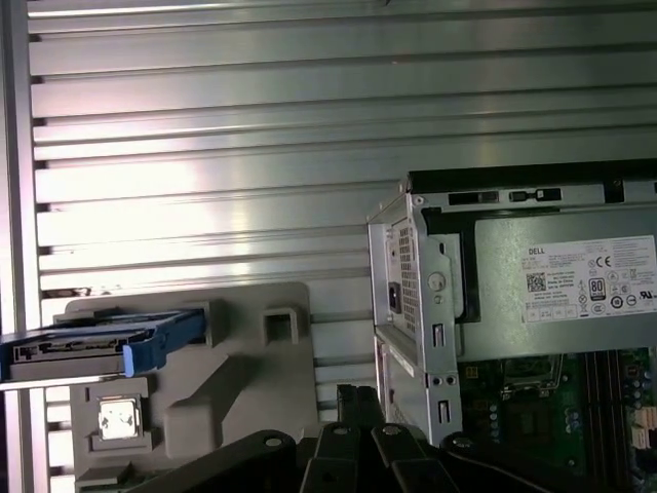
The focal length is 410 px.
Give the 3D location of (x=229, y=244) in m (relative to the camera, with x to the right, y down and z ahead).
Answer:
(-0.091, -0.007, 0.374)

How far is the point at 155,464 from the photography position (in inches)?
14.05

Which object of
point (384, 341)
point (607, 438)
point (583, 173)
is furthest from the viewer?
point (607, 438)

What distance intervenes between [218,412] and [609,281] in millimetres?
233

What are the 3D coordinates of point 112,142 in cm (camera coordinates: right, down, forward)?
(-20.1, -10.2, 37.4)

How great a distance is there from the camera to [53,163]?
0.37 meters

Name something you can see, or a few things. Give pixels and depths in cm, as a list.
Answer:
- disk [87, 344]: 21.6 cm
- grey holder block [241, 375]: 35.3 cm

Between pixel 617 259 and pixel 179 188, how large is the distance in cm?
34.0

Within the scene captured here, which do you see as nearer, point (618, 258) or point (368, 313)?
point (618, 258)

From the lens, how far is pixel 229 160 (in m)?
0.38

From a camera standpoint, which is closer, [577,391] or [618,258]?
[618,258]

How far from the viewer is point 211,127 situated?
0.38m

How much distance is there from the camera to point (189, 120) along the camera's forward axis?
377 millimetres

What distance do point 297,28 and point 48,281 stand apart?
1.082 ft

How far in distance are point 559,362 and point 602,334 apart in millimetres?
146

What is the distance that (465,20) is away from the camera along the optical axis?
0.39 m

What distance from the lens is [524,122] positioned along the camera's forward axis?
0.39m

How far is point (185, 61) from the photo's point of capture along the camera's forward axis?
0.38 meters
